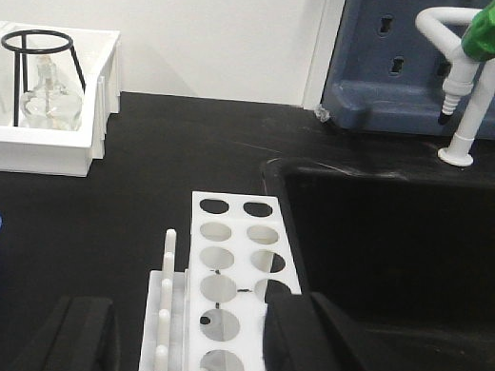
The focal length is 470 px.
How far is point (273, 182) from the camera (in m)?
0.573
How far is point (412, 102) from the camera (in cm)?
68.4
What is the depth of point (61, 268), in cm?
43.0
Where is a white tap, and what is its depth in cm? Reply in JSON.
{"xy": [457, 85], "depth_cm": 43.1}
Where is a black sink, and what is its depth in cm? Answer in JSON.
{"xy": [381, 237], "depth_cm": 64.8}
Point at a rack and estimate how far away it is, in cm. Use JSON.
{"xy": [230, 276], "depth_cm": 29.8}
